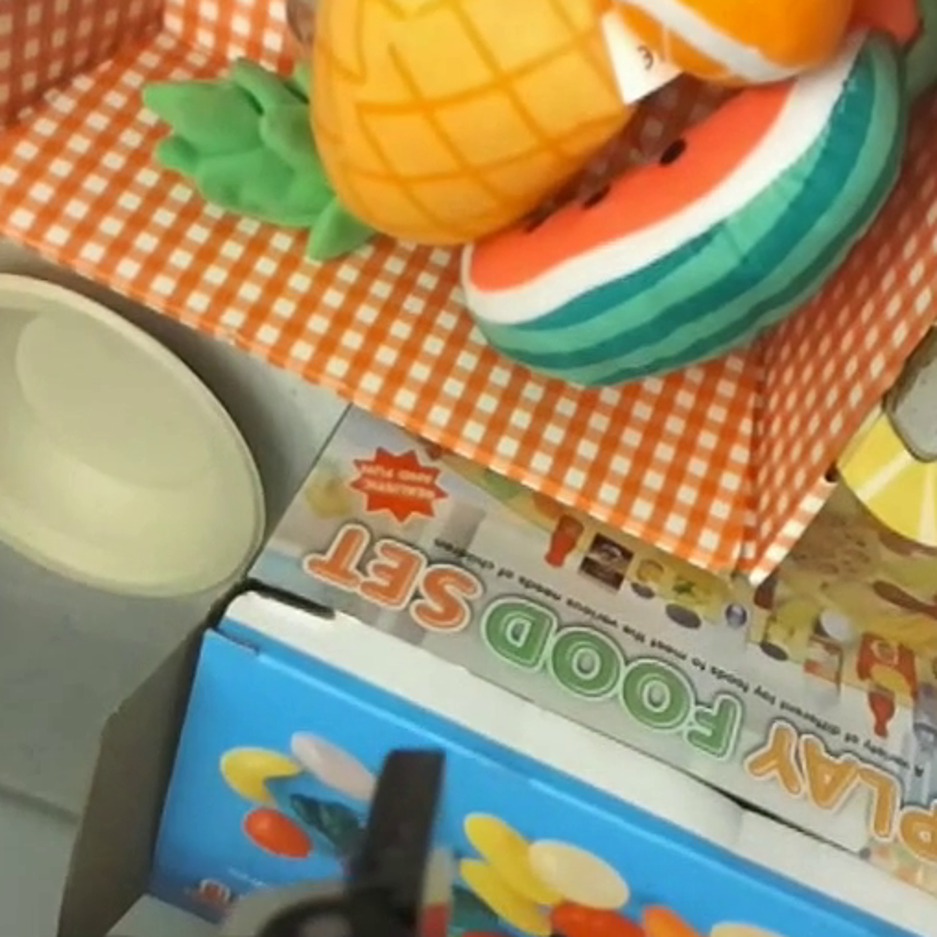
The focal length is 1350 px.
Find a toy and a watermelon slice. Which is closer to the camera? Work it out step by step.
Toy: at (744, 23), depth ≈ 26.5 cm
Watermelon slice: at (620, 290), depth ≈ 31.9 cm
Compare the depths: 26.5 < 31.9
Closer to the camera: toy
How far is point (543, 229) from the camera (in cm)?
33.8
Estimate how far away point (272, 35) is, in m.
0.41
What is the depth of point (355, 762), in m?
0.36
